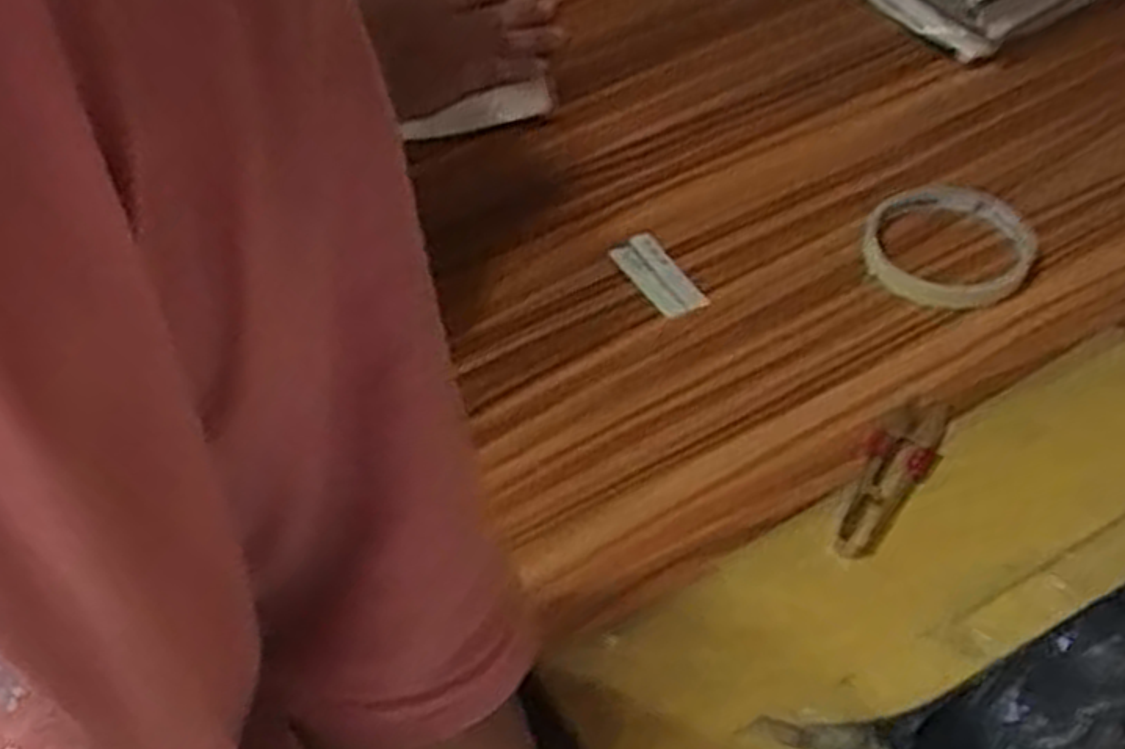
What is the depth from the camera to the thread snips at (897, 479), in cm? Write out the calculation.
Edges: (943, 404), (835, 553)
Real size across the line of sight ~ 8.5 cm
Size in the image = sqrt((943 - 835)**2 + (553 - 404)**2) = 184 px
Focal length ~ 1170 px
Depth = focal length * real size / size in the image = 1170 * 8.5 / 184 = 54.0 cm
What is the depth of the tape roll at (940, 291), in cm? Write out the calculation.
Edges: (860, 247), (1039, 247)
Real size across the line of sight ~ 9.6 cm
Size in the image = 1039 - 860 = 179 px
Depth = focal length * real size / size in the image = 1170 * 9.6 / 179 = 62.7 cm
